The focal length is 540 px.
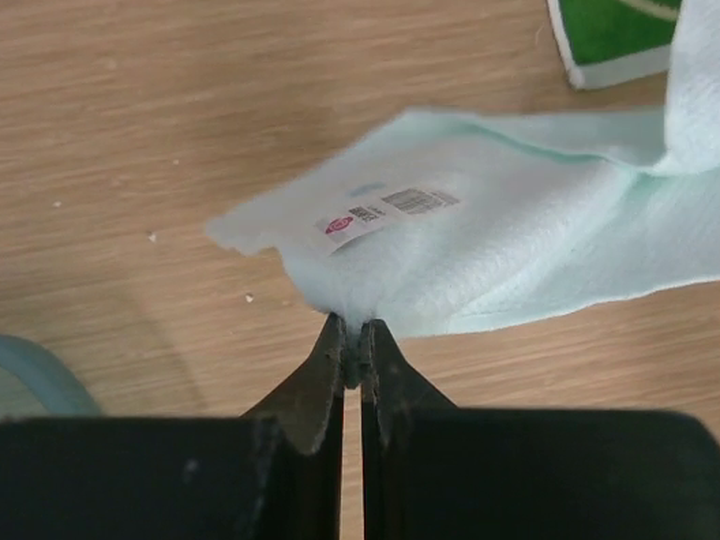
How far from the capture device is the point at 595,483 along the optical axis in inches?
1.24

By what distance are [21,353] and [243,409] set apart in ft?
0.505

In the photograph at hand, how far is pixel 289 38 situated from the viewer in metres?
0.343

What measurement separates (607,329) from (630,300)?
2.7 cm

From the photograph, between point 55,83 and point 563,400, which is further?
point 563,400

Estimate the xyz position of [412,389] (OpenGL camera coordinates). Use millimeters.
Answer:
(9, -20, -92)

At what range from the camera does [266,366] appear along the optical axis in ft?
1.253

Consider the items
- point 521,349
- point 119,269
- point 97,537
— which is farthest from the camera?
point 521,349

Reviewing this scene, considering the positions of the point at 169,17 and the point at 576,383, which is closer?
the point at 169,17

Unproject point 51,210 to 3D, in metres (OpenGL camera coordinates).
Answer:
(-0.203, 0.039, -0.352)

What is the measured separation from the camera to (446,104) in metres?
0.357

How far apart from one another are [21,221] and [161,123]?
0.113 metres

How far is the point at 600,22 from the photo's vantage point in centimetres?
35.2

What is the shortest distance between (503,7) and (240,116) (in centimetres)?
18.9

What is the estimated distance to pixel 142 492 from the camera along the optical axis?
0.102ft

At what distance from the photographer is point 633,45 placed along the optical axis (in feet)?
1.169

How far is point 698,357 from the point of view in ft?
1.330

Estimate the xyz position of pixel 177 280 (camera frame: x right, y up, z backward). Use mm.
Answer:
(-124, -7, -366)

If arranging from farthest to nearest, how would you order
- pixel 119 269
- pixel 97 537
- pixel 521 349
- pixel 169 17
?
1. pixel 521 349
2. pixel 119 269
3. pixel 169 17
4. pixel 97 537

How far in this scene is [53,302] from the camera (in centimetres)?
36.3

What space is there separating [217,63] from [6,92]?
0.133m

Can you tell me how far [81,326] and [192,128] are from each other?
155 mm

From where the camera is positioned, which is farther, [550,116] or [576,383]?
[576,383]
